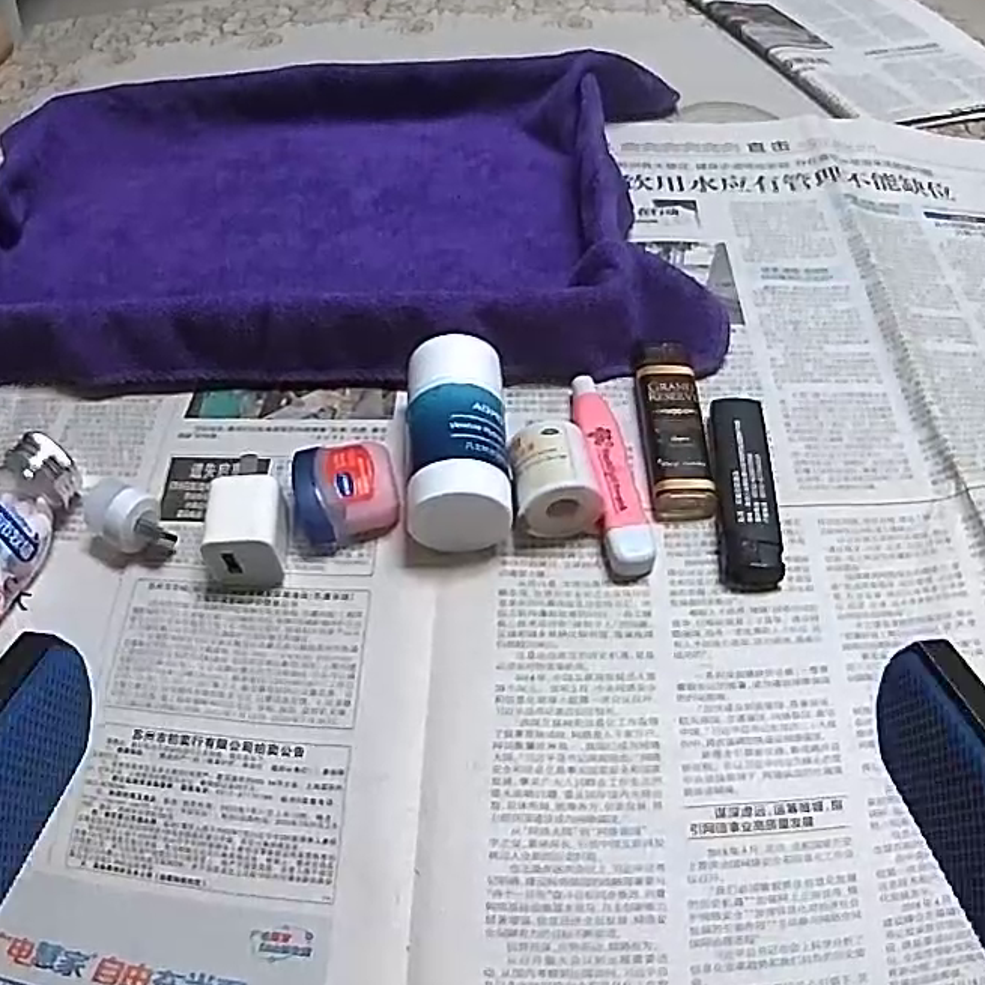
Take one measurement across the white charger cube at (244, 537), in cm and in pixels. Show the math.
Real size ≈ 4.2 cm
Opposite edges: (244, 474), (244, 593)
Apparent size = 593 - 474 = 119 px
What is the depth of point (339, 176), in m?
0.482
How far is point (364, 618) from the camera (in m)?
0.303
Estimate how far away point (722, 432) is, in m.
0.340
